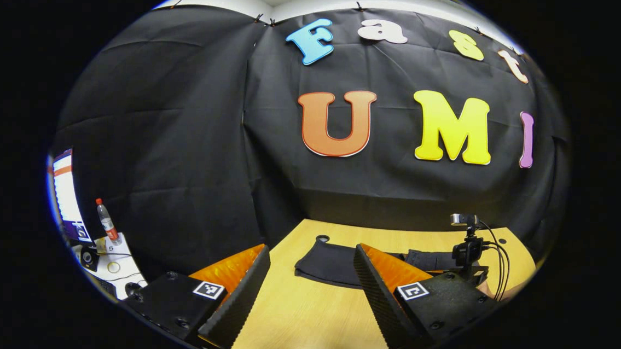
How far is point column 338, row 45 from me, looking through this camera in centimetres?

Close to 58.9 cm.

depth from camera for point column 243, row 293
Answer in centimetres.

I'd say 7.2 cm.

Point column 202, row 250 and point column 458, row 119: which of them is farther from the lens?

Point column 202, row 250 is deeper.

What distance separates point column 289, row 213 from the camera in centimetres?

88.1 cm, roughly.

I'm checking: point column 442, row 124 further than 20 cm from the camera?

yep

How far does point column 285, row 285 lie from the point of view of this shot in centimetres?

Depth: 39.7 cm.

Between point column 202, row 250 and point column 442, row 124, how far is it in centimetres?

Somewhere around 126.7 cm.

